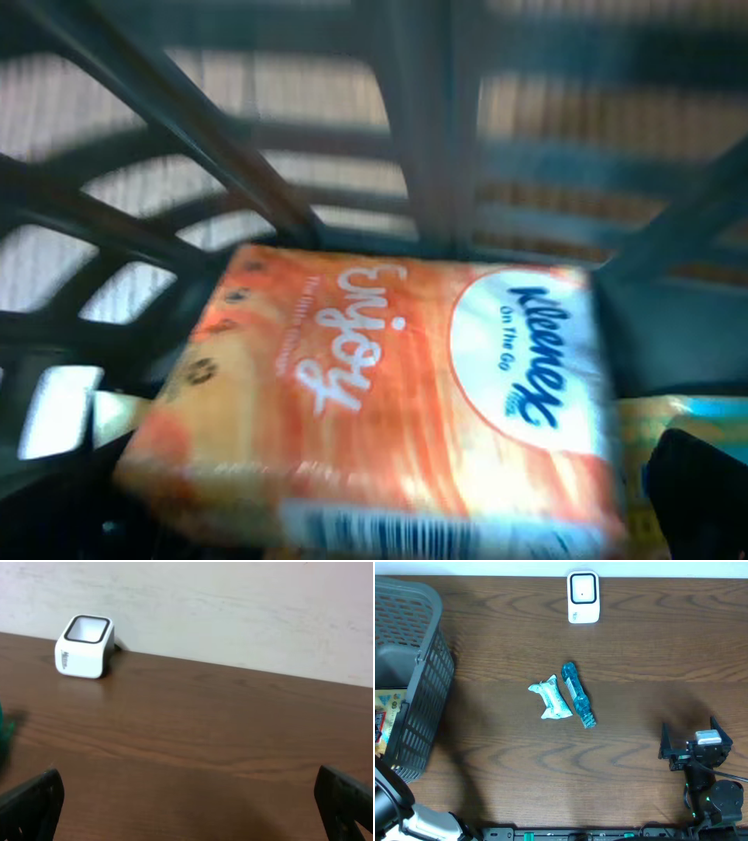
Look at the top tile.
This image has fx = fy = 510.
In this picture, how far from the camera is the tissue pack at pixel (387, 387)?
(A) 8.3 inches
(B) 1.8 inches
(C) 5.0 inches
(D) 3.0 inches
(D)
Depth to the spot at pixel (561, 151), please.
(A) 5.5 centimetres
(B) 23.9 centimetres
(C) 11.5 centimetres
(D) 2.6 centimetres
(A)
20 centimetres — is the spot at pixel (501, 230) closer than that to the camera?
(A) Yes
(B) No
(A)
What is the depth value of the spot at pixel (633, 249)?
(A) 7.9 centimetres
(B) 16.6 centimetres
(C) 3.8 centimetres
(A)
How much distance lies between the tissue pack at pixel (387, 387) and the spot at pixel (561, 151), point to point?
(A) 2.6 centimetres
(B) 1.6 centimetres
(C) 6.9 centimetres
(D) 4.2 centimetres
(D)
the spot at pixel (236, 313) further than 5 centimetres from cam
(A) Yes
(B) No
(A)
